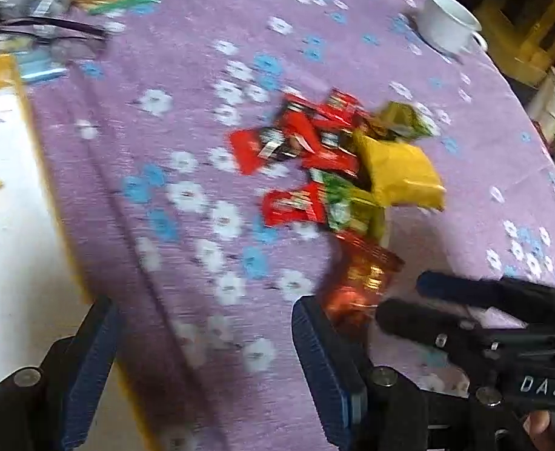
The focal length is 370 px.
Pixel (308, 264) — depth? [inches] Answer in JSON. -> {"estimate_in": 9.9}
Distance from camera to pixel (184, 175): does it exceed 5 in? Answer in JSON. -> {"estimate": true}
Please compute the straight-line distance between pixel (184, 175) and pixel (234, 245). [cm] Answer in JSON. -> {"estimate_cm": 6.0}
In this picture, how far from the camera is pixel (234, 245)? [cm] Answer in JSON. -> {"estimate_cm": 23.8}
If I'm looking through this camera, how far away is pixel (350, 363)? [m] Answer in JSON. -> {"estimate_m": 0.085}
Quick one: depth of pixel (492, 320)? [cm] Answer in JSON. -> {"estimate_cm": 27.6}
